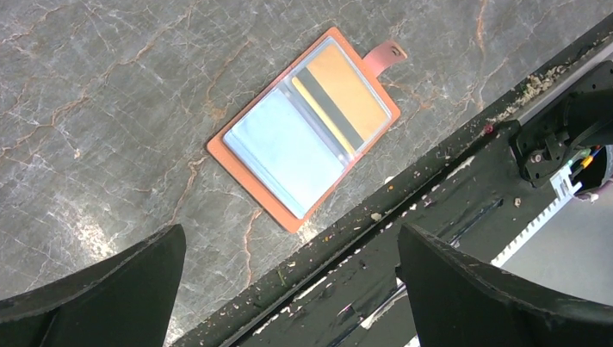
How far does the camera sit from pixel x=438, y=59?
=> roughly 15.2 inches
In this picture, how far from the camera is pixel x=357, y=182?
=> roughly 13.8 inches
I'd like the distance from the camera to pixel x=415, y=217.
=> roughly 14.8 inches
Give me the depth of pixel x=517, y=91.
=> roughly 17.2 inches
